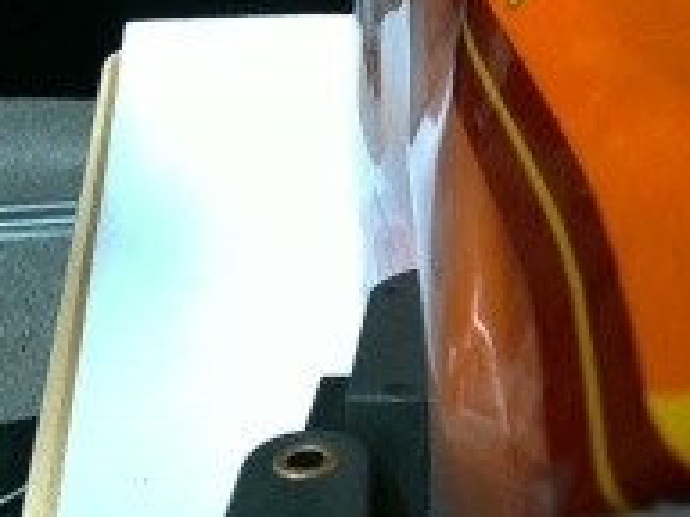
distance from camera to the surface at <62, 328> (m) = 0.314
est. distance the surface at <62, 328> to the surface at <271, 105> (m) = 0.156
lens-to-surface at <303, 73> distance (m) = 0.429
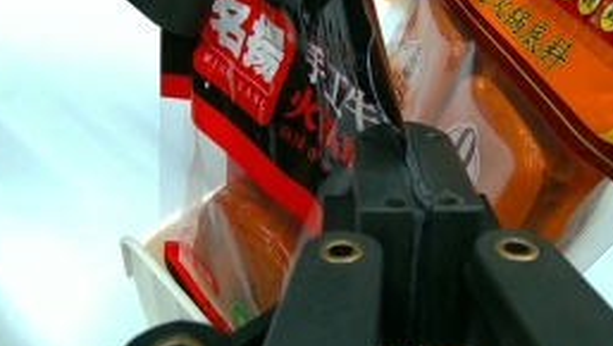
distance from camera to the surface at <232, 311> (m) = 0.182
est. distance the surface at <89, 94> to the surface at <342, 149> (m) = 0.302
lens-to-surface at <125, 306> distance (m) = 0.267
